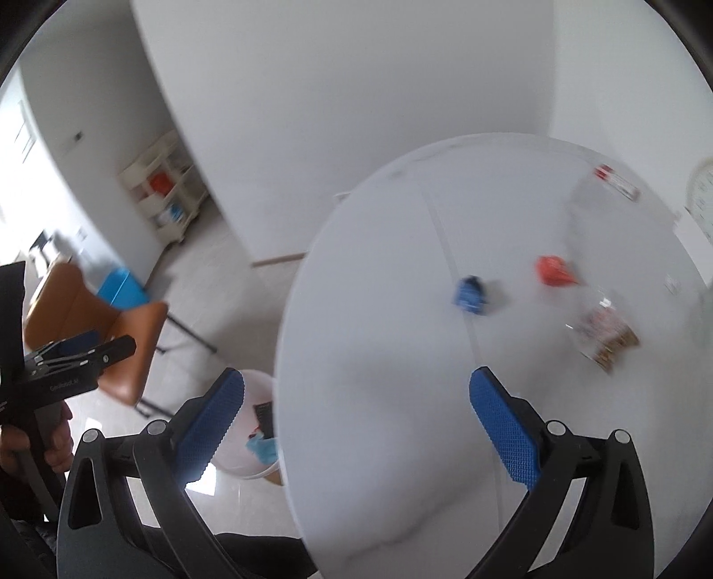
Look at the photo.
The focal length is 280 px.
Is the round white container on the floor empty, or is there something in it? It has a few things in it.
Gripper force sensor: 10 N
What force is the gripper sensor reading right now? The gripper force sensor reads 10 N.
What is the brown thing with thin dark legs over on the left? A chair
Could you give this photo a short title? Scattered litter on a white table
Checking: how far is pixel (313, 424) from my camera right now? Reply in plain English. 11.1 inches.
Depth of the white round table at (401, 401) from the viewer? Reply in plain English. It's 11.1 inches away.
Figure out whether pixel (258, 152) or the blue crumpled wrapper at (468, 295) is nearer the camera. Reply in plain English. That would be the blue crumpled wrapper at (468, 295).
